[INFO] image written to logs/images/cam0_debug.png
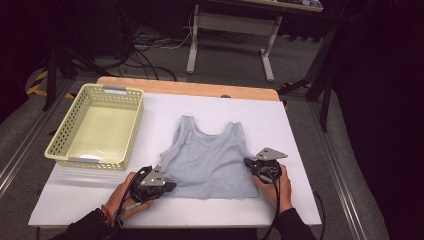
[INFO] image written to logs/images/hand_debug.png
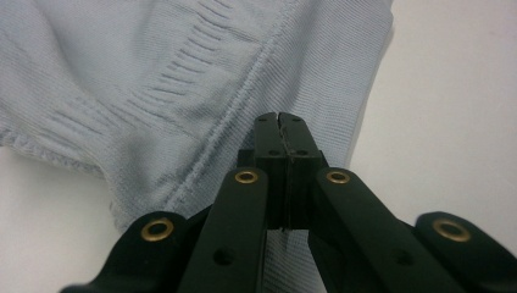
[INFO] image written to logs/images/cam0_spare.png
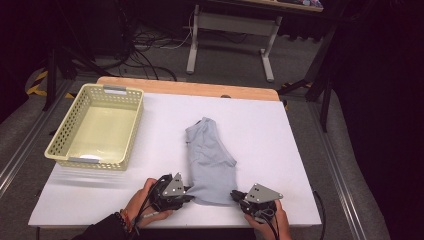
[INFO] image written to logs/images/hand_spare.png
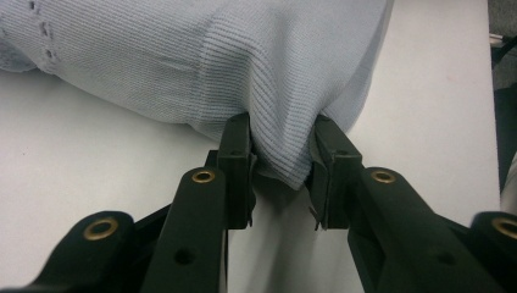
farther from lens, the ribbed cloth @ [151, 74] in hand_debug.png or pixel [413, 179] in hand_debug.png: The ribbed cloth @ [151, 74] in hand_debug.png.
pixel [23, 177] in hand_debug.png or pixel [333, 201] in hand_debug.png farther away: Pixel [23, 177] in hand_debug.png.
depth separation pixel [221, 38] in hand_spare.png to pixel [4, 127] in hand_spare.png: 1.6 inches.
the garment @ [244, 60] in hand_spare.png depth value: 3.3 inches.
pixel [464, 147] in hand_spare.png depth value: 4.3 inches.
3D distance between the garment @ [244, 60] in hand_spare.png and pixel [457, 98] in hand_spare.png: 4.1 inches.
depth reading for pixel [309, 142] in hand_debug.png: 3.5 inches.
